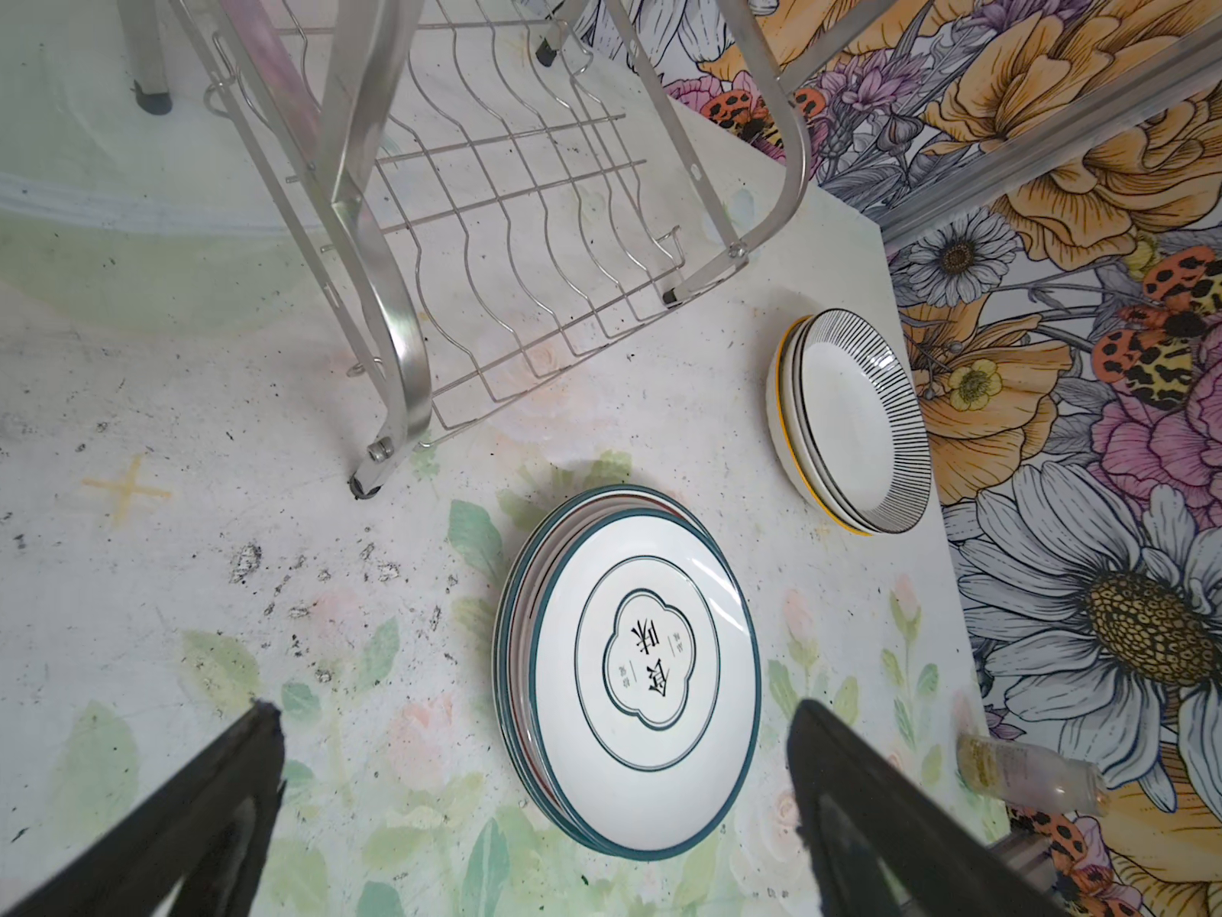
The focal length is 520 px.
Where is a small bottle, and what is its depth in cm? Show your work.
Position in the image: (1013, 772)
Endpoints: (1022, 805), (1038, 747)
Size in the image = √((1038 − 1022)² + (805 − 747)²) = 60 px
Physical size ≈ 5.4 cm
Depth = focal length × physical size ÷ size in the image = 520 × 5.4 ÷ 60 = 46.8 cm
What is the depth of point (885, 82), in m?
0.554
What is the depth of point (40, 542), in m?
0.218
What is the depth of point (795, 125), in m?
0.320
